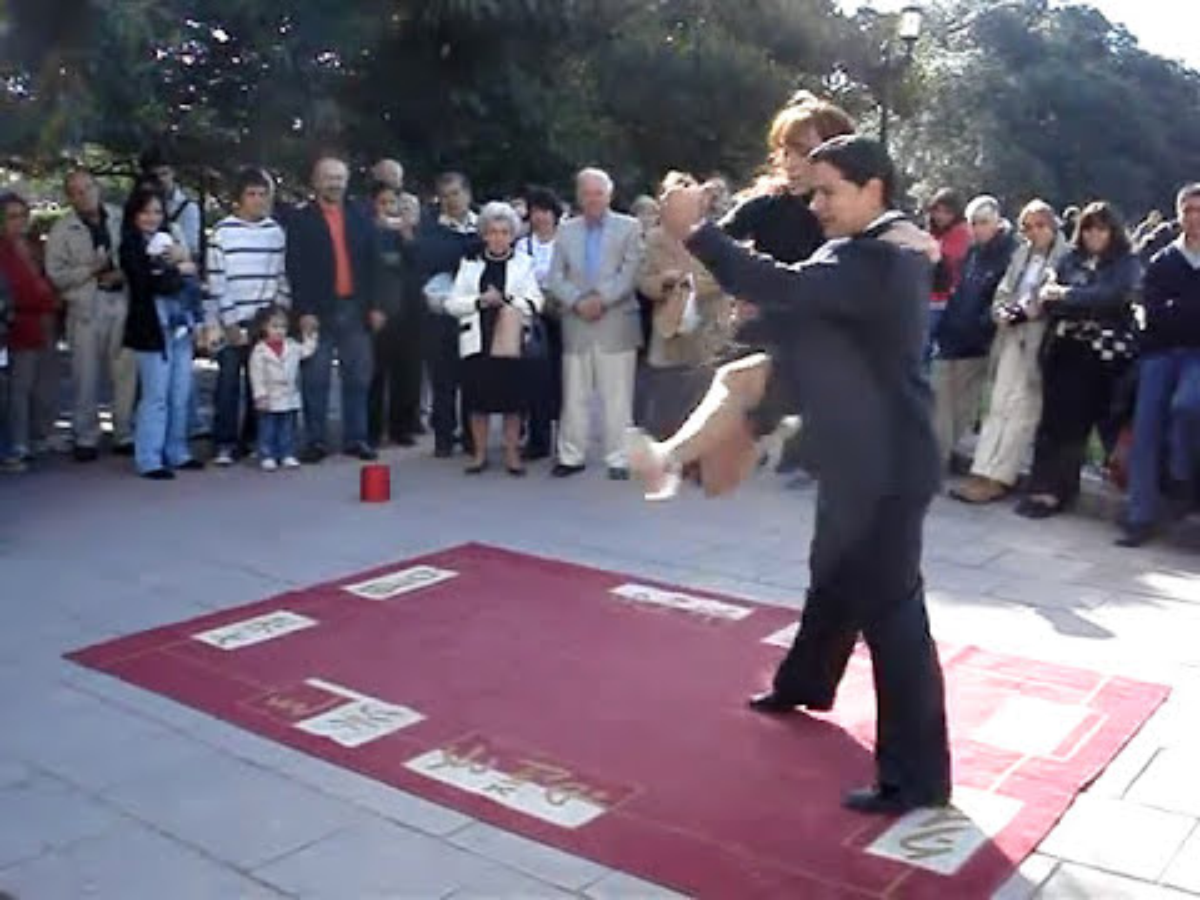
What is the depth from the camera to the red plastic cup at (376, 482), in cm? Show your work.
Edge pixels: (374, 462), (374, 503)
Physical size across the line of sight ≈ 22.1 cm
Size in the image = 503 - 462 = 41 px
Focal length ≈ 1380 px
Distance from the camera = focal length × physical size / size in the image = 1380 × 22.1 / 41 = 743.9 cm
